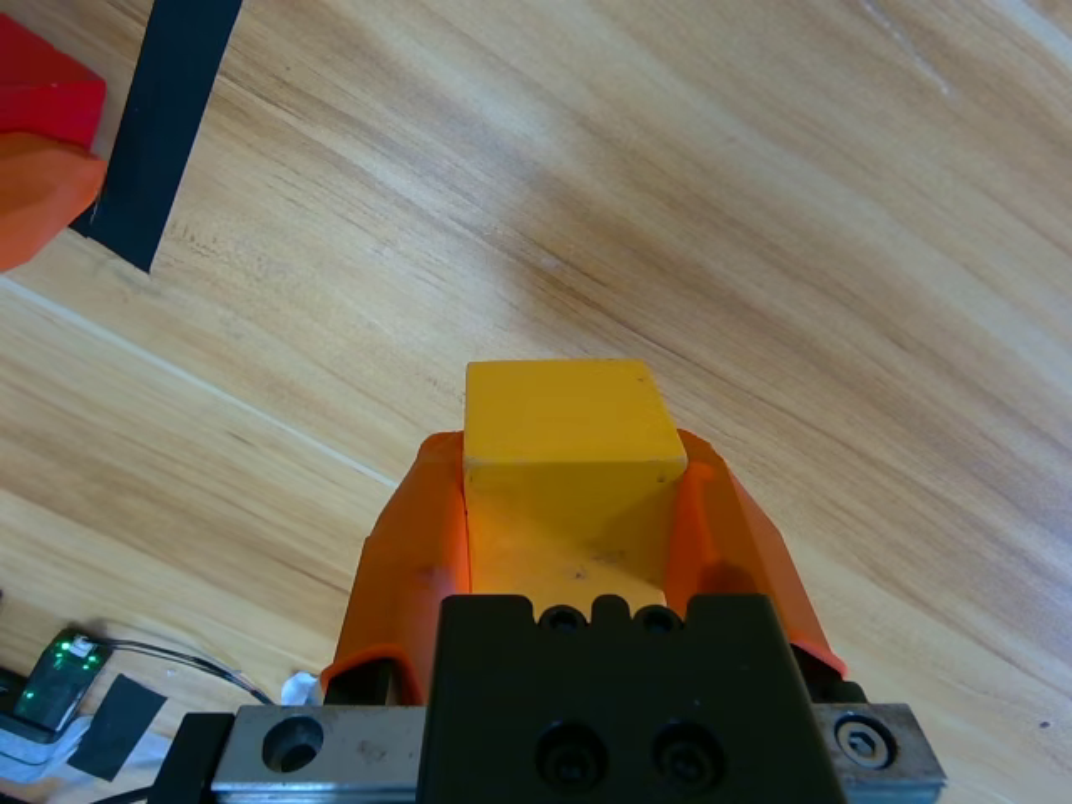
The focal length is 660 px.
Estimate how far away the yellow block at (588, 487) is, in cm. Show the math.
Physical size: about 3.9 cm
Edge pixels: (464, 487), (675, 487)
Size in pixels = 675 - 464 = 211 px
Distance = focal length * physical size / size in pixels = 660 * 3.9 / 211 = 12.2 cm
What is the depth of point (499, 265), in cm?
19.9
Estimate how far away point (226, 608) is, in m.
0.28
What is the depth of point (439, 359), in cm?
21.6
